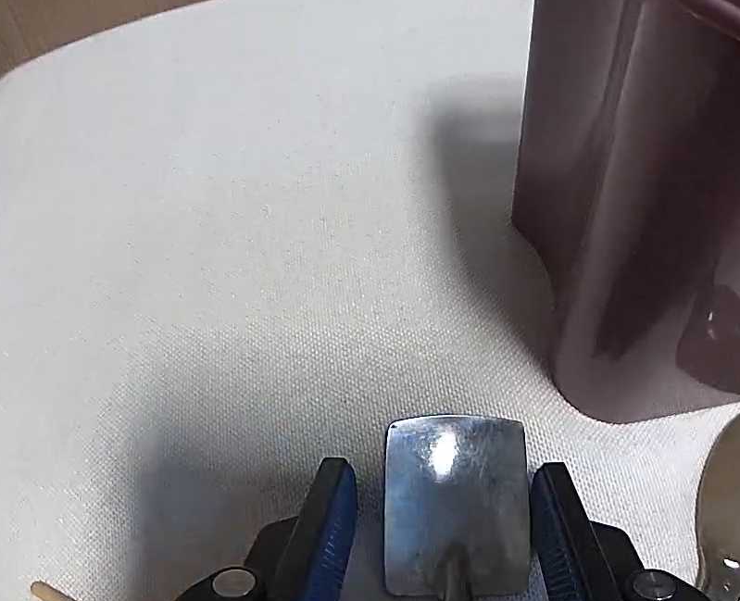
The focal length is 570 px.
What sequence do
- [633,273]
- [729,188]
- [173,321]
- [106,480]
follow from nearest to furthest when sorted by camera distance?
1. [729,188]
2. [633,273]
3. [106,480]
4. [173,321]

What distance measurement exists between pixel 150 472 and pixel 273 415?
0.04 metres

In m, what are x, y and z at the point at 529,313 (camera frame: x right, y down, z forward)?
(0.042, 0.003, 0.145)

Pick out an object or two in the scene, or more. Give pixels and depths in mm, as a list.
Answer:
- small metal spatula (454,516): 114 mm
- cream table (178,257): 166 mm

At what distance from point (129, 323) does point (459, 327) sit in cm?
9.3

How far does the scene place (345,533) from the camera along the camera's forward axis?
106 mm

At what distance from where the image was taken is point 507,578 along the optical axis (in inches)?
4.21

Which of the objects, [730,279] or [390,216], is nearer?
[730,279]

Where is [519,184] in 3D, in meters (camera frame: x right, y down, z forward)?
(0.040, -0.032, 0.149)

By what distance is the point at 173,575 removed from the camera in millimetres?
115

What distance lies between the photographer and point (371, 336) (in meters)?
0.15

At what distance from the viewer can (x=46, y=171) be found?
0.20m

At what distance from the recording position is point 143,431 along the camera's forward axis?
13.6 centimetres

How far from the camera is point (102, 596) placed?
0.369ft

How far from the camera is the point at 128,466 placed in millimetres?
131

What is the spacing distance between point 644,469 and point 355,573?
0.07 metres

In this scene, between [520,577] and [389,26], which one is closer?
[520,577]
